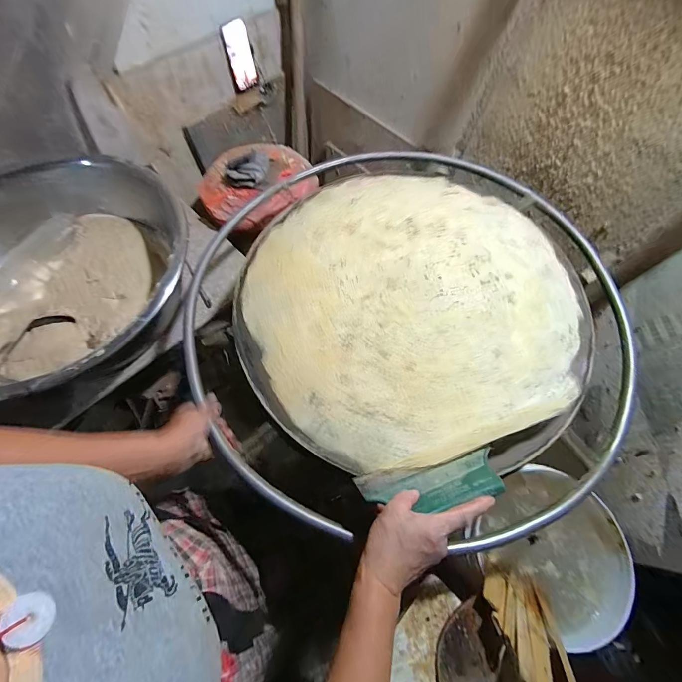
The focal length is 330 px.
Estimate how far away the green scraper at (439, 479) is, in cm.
42.3
